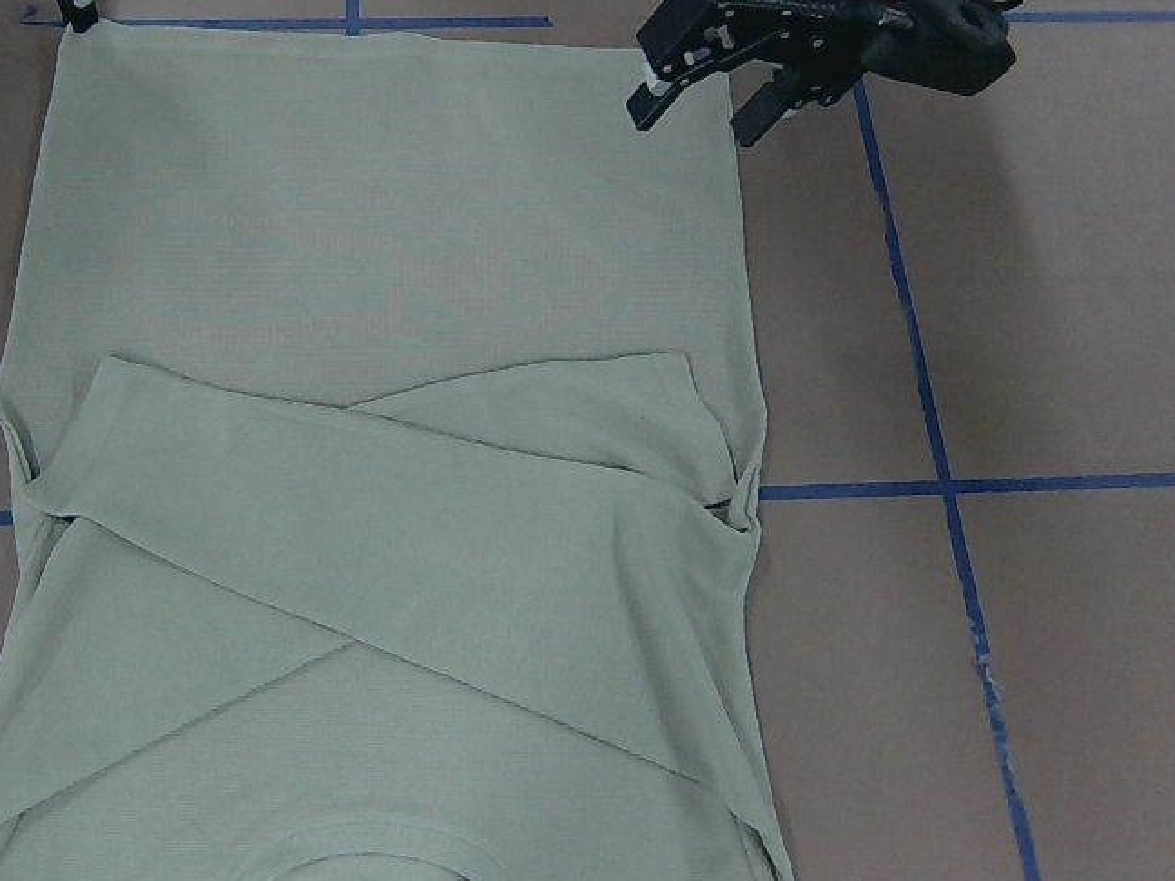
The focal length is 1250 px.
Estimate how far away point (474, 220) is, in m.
0.926
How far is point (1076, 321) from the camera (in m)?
0.919
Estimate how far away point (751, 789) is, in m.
0.740
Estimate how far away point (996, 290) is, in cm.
92.5
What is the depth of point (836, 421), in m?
0.878
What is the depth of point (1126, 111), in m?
1.004
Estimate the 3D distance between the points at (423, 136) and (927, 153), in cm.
39.2
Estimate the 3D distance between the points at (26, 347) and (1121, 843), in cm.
76.9
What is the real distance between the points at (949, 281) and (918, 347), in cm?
6.2
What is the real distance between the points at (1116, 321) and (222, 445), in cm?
65.2
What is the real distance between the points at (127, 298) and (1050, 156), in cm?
71.2
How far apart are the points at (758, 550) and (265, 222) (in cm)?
41.6
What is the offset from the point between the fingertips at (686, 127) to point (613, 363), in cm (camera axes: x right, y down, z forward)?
-2.5, 14.2, 13.5
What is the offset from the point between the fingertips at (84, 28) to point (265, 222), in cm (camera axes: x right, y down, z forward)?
14.5, 15.3, -4.4
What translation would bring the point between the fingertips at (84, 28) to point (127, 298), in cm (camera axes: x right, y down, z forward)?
5.2, 21.0, -7.4
